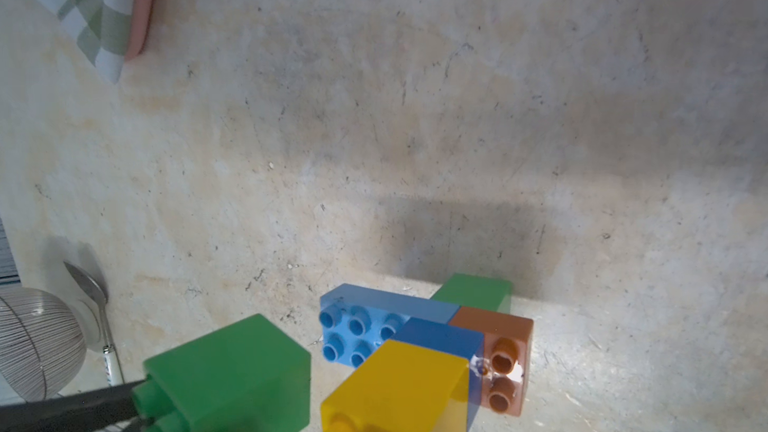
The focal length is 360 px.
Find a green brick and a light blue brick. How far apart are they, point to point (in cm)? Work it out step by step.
Green brick: at (485, 293), depth ~ 17.6 cm
Light blue brick: at (362, 315), depth ~ 15.9 cm
Difference in the image plane ~ 5.9 cm
Depth difference = 17.6 - 15.9 = 1.7 cm
Distance = sqrt(difference in the image plane**2 + depth difference**2) = sqrt(5.9**2 + 1.7**2) = 6.1 cm
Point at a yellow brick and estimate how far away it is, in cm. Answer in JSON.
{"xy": [394, 412], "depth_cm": 9.5}
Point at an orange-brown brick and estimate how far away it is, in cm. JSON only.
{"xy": [506, 331], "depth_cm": 13.8}
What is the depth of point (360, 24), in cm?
18.8
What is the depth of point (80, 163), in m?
0.34
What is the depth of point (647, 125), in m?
0.15
